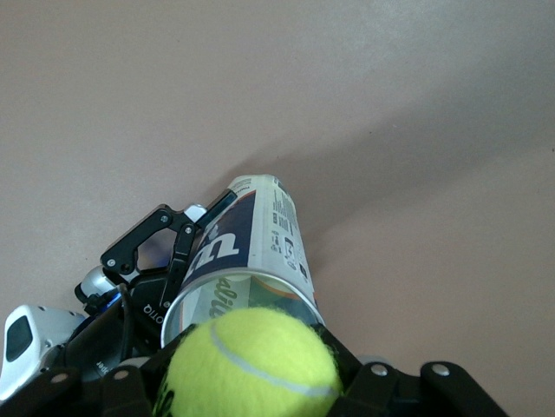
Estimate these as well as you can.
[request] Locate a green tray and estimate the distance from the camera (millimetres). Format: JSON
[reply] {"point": null, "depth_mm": null}
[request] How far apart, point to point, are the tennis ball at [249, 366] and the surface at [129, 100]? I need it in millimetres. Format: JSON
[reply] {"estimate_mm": 308}
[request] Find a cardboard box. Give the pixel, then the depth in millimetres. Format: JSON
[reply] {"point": null, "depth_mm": null}
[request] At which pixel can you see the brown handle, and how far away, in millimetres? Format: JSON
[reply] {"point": null, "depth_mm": null}
